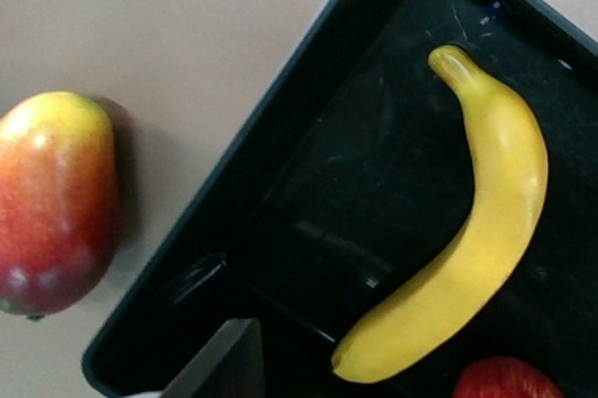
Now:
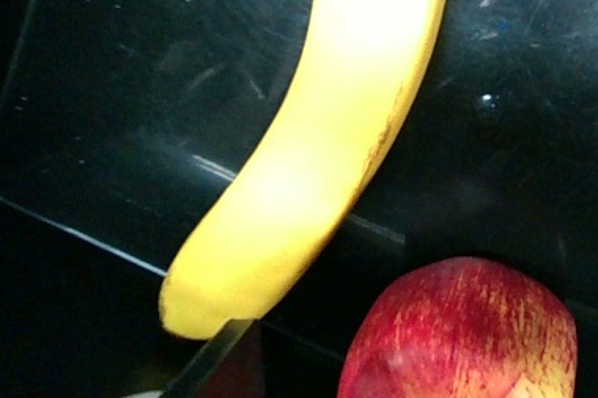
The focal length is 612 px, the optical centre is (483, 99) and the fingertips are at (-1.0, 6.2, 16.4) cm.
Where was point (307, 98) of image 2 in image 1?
[456, 272]
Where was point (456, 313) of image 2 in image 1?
[512, 395]
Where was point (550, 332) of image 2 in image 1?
out of view
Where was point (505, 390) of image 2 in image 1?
out of view
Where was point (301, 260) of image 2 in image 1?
[428, 351]
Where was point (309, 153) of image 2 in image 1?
[449, 299]
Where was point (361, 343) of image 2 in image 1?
out of view
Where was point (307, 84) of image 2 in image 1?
[458, 264]
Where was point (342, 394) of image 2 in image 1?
out of view
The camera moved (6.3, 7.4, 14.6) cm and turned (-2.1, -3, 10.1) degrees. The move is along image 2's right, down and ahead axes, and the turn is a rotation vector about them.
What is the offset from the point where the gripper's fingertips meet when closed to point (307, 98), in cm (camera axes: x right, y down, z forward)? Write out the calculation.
In image 1: (456, 272)
Lens distortion: small
Without the rotation = (456, 272) rotated by (2.1, 3, -10.1) degrees = (517, 247)
Disparity in x = 517 - 307 = 210 px
Pixels from centre = 517 - 483 = 34 px
Depth = (focal length × move right - pixels from centre × move ahead) / disparity = (612 × 6.3 - 34 × 14.6) / 210 = (3855.6 - 496.4) / 210 = 3359.2 / 210 = 16.0 cm
Right of the camera = (x - centre x) × depth / focal length = (307 - 483) × 16.0 / 612 = -4.6 cm
Down from the camera = (y - centre y) × depth / focal length = (98 - 99) × 16.0 / 612 = 0.0 cm
Offset = (right, down, depth) - fingertips = (-4.6, 0.0, 16.0) - (-1.0, 6.2, 16.4) = (-3.6, -6.2, -0.4) cm
If I closed now, would that point be between the fingertips? no
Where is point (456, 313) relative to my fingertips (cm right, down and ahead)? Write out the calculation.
In image 1: (512, 395)
Lens distortion: small
Without the rotation = (512, 395) rotated by (2.1, 3, -10.1) degrees = (592, 357)
Disparity in x = 592 - 456 = 136 px
Pixels from centre = 592 - 483 = 109 px
Depth = (focal length × move right - pixels from centre × move ahead) / disparity = (612 × 6.3 - 109 × 14.6) / 136 = (3855.6 - 1591.4) / 136 = 2264.2 / 136 = 16.6 cm
Right of the camera = (x - centre x) × depth / focal length = (456 - 483) × 16.6 / 612 = -0.7 cm
Down from the camera = (y - centre y) × depth / focal length = (313 - 99) × 16.6 / 612 = 5.8 cm
Offset = (right, down, depth) - fingertips = (-0.7, 5.8, 16.6) - (-1.0, 6.2, 16.4) = (0.3, -0.4, 0.2) cm
If I closed now, would that point be between the fingertips? yes
